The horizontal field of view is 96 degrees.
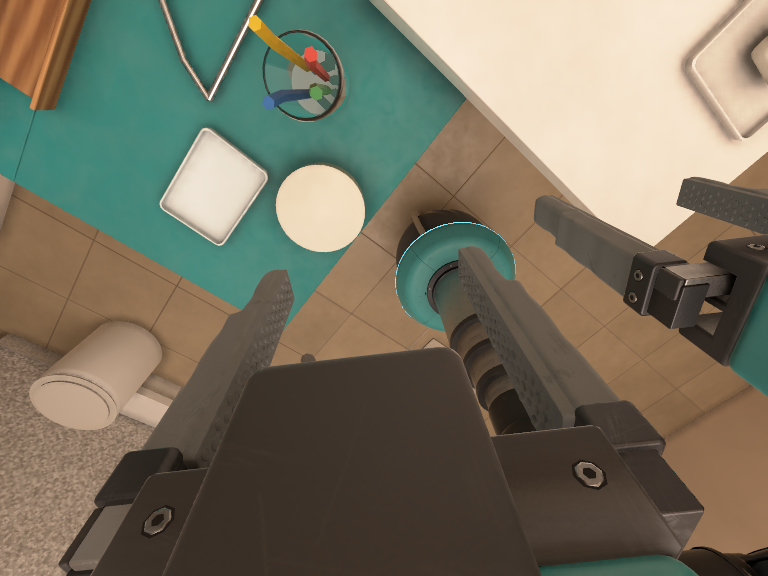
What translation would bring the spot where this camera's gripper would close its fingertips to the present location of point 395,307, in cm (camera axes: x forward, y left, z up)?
(133.1, -5.4, -9.1)

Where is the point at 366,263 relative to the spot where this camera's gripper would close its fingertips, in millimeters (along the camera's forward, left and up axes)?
(1229, 66, 92)

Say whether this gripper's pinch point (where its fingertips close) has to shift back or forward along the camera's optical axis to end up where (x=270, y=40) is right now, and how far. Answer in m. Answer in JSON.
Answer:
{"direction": "forward", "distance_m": 0.091}

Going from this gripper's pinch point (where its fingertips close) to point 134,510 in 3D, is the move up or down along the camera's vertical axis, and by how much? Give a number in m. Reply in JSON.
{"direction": "down", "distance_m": 0.043}

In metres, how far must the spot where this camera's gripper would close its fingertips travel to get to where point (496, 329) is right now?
0.070

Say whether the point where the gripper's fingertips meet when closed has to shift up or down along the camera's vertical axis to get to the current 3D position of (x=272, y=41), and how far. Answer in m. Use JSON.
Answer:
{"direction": "up", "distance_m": 0.178}

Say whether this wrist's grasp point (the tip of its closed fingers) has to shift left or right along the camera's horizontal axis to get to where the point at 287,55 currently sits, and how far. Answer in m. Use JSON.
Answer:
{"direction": "left", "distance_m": 0.080}

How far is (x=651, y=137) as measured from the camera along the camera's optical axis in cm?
41.7

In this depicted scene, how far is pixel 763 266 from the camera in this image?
101 millimetres

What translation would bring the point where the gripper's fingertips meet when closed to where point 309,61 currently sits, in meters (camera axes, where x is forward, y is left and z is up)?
(0.083, 0.049, 0.156)

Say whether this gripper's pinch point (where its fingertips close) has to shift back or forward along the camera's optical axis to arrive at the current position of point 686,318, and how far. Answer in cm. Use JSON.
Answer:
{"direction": "back", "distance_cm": 5.0}

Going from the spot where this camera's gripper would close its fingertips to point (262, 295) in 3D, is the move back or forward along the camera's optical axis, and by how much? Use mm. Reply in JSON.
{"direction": "back", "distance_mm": 26}

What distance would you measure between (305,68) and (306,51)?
15.8 cm

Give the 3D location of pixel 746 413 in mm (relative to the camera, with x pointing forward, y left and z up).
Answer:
(1757, -1828, -633)

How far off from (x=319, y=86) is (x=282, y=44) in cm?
4.3

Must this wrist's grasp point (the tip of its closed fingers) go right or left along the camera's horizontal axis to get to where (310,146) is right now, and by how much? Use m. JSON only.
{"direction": "left", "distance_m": 0.097}

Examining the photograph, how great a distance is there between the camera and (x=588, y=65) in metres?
0.380

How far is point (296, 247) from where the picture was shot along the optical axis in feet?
1.806

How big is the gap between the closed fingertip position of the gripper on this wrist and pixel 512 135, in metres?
0.354

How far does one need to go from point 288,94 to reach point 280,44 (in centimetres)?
3.5
